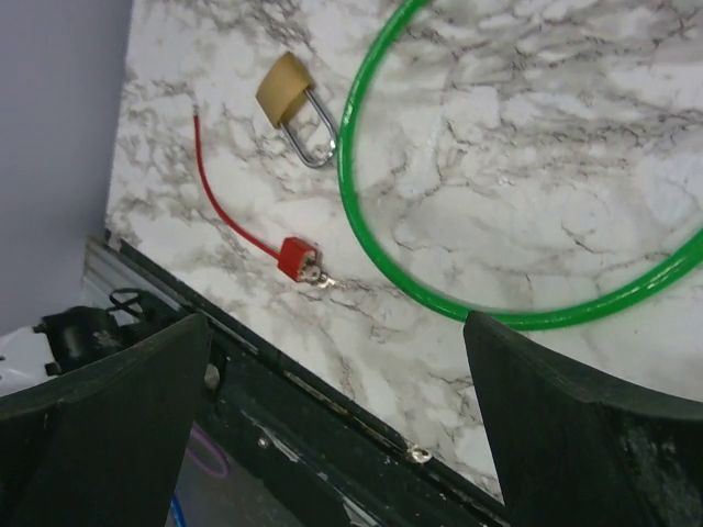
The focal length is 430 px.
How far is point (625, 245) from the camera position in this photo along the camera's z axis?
10.02 inches

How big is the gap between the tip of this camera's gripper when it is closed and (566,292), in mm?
190

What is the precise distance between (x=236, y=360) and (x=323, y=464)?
15.2 centimetres

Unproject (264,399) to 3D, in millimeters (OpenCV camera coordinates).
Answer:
(-96, 142, 457)

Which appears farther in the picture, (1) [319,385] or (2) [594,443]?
(1) [319,385]

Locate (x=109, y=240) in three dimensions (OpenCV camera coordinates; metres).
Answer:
(-0.390, -0.040, 0.681)

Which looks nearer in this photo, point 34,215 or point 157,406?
point 157,406

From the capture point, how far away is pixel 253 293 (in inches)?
18.06

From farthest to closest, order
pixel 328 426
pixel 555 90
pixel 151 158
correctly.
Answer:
pixel 151 158 > pixel 328 426 > pixel 555 90

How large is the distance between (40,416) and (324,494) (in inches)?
15.35

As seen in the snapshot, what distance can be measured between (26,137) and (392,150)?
55.0 cm

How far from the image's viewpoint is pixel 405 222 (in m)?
0.344

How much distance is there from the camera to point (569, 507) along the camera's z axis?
0.081 m

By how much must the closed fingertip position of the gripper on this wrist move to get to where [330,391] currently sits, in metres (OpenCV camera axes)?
(-0.017, 0.099, 0.258)

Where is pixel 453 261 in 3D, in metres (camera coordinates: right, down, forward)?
(0.073, -0.003, 0.321)

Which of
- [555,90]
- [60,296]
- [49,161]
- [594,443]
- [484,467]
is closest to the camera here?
[594,443]

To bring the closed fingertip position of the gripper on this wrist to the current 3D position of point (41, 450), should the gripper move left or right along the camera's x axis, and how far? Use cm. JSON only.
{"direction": "left", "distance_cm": 4.3}

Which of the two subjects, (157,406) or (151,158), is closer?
(157,406)

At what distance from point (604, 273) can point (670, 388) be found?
0.240 ft

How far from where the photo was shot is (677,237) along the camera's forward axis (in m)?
0.239

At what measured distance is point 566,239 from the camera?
0.274 m

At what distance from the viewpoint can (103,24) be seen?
61.4 centimetres

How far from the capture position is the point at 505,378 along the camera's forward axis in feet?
0.354

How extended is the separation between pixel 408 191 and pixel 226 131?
24.5 centimetres

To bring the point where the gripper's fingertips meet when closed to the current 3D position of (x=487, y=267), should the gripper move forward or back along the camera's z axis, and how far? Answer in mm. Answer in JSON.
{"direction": "forward", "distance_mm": 157}

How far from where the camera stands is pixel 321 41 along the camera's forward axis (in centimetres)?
38.9

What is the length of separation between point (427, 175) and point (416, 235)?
47 millimetres
